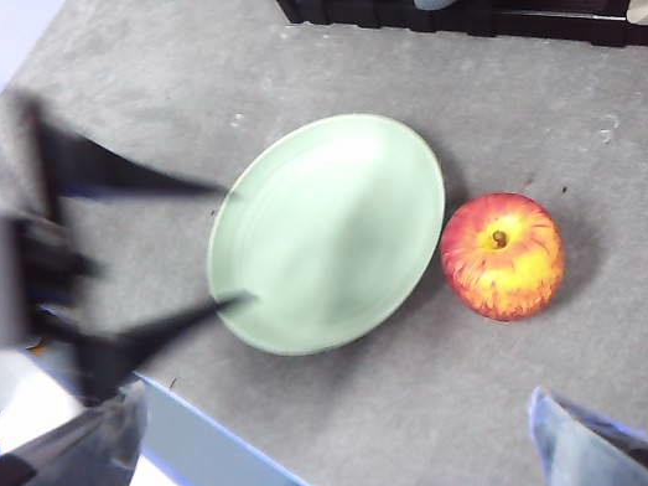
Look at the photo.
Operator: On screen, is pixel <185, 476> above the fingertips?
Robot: no
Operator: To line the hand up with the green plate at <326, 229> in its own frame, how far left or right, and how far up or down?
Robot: 0.013 m left, 0.041 m down
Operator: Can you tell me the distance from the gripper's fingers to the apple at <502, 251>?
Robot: 0.205 m
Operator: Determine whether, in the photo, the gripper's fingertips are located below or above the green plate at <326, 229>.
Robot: below
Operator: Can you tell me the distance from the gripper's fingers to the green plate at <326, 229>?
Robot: 0.325 m
